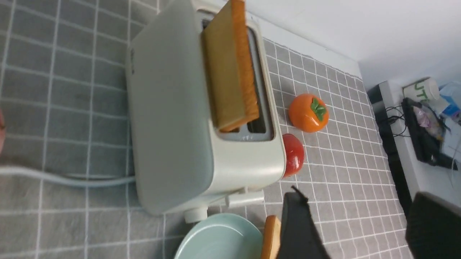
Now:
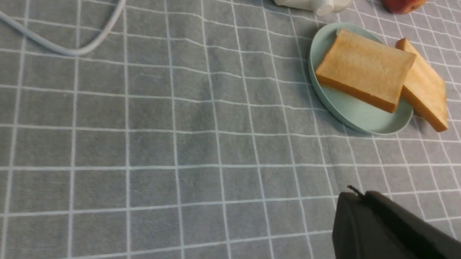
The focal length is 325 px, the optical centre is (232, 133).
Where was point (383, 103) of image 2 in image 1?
out of view
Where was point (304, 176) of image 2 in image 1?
out of view
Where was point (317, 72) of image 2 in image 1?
out of view
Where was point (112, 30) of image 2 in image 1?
out of view
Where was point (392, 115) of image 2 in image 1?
out of view
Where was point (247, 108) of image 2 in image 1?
out of view
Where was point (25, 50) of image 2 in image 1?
out of view
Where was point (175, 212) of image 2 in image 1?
out of view
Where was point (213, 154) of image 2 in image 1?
out of view
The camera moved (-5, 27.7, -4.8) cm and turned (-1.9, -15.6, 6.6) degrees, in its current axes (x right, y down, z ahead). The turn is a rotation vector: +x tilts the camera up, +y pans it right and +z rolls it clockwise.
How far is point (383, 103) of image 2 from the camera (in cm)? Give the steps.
In image 1: out of view, so can't triangulate
Estimated depth ≈ 43.5 cm
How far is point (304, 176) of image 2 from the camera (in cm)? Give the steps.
In image 1: out of view, so can't triangulate
Estimated depth ≈ 40.4 cm
